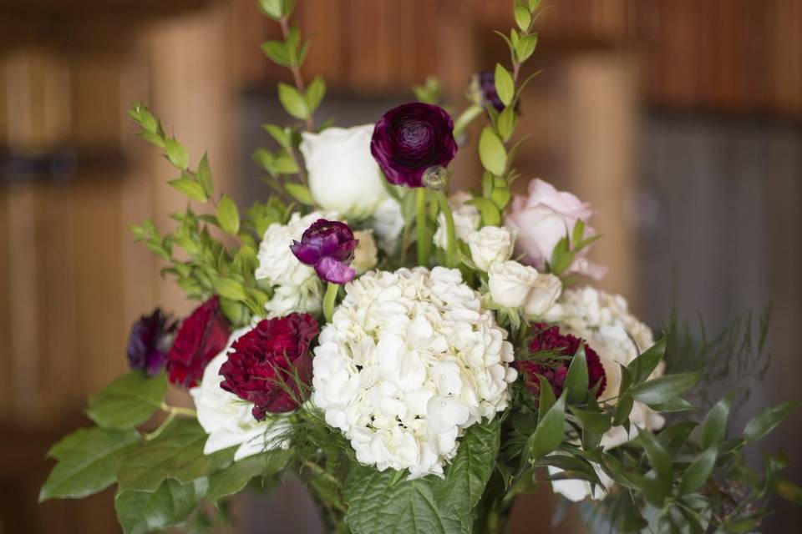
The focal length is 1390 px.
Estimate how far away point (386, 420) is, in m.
0.924
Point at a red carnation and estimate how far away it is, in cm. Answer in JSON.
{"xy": [271, 364], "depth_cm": 94.1}
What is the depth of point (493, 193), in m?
1.014
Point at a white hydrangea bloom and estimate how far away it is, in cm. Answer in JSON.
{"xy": [411, 367], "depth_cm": 91.7}
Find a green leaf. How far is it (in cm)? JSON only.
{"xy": [170, 458], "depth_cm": 102.3}
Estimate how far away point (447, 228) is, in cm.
100.2
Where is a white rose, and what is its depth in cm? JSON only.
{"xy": [233, 415], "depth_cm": 99.8}
